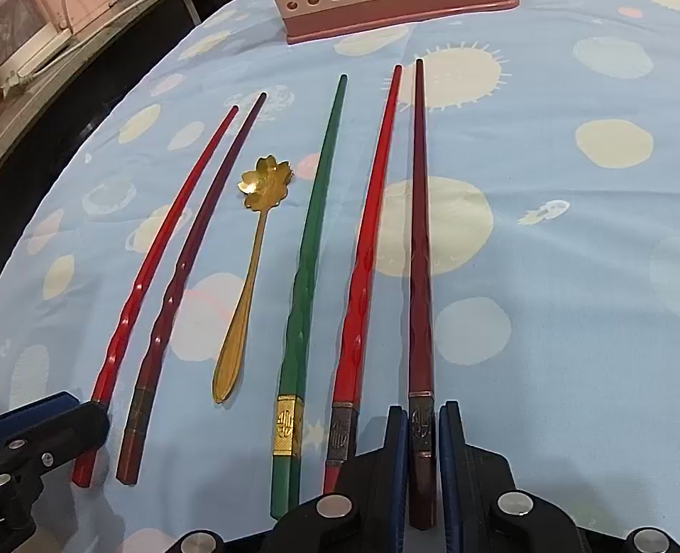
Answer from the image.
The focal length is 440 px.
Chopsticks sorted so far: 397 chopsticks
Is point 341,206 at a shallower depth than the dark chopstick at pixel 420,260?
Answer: No
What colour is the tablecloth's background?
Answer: The tablecloth's background is light blue.
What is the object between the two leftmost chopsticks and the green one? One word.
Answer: Spoon
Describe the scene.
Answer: Several chopsticks and a flower-shaped spoon are laid out on a patterned cloth. Black gripper parts reach in from the bottom of the view, and part of a pink object with holes shows at the top.
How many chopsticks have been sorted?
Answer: 397 chopsticks
